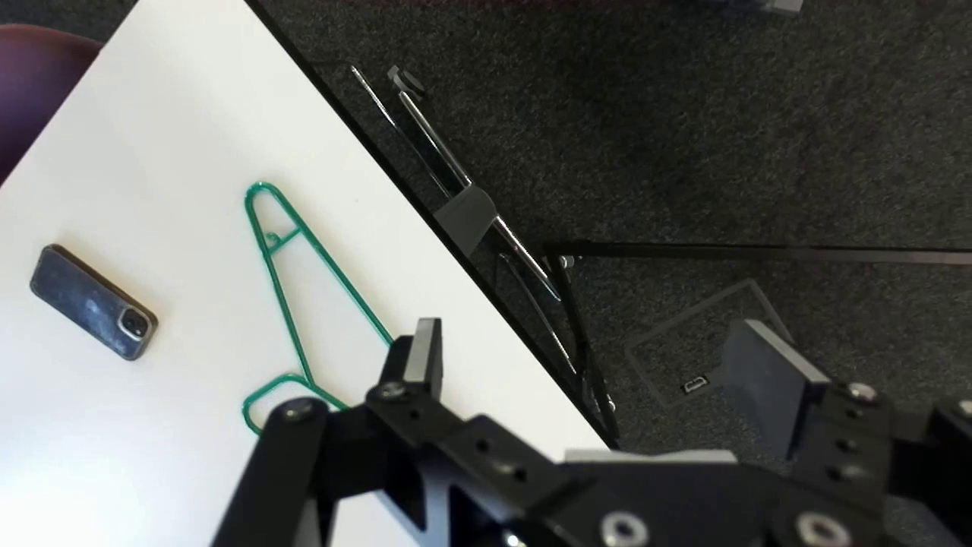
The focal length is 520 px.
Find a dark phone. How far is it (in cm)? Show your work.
Pixel: (69, 286)
Edges: (38, 263), (148, 342)
Apparent span = √((148 - 38)² + (342 - 263)²) = 135 px
Real span ≈ 15.3 cm
Distance from the camera = focal length · real span / apparent span = 520 · 15.3 / 135 = 58.9 cm
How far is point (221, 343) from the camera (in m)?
0.597
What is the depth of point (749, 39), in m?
1.053
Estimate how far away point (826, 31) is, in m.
1.026
